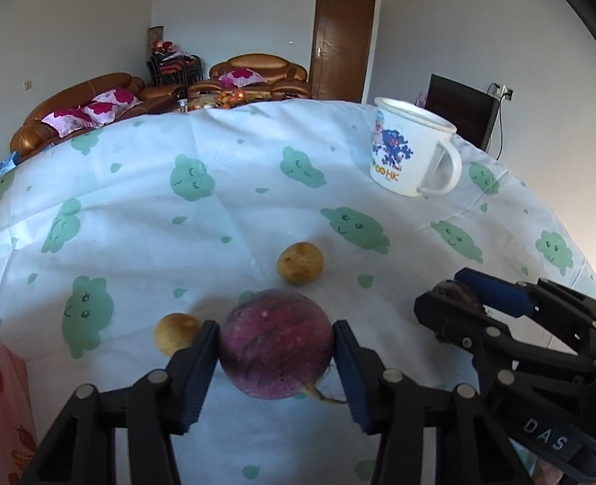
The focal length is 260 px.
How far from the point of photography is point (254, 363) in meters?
0.087

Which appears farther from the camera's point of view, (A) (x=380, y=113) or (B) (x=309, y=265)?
(A) (x=380, y=113)

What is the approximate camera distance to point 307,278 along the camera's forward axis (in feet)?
0.534

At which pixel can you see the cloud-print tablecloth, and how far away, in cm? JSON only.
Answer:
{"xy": [198, 234], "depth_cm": 19.1}

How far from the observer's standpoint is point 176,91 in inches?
101.63

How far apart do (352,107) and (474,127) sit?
1226 millimetres

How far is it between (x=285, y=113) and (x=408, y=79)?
2868 millimetres

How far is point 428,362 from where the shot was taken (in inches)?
5.23

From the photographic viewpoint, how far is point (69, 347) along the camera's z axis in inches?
4.07

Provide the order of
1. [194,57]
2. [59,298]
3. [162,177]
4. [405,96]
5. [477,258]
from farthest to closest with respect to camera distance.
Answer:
[194,57], [405,96], [162,177], [477,258], [59,298]

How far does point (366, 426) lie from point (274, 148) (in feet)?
0.921

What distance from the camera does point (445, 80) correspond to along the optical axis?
126.7cm

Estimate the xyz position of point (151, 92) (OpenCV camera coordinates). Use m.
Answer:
(-1.735, -1.901, 2.424)

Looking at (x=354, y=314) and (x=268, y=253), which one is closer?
(x=354, y=314)

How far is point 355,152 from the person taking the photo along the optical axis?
0.323 m

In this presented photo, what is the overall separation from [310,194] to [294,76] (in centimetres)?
355.0

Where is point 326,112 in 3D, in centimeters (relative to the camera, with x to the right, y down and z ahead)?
(4.2, -17.7, 32.2)

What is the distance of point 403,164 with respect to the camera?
10.07 inches
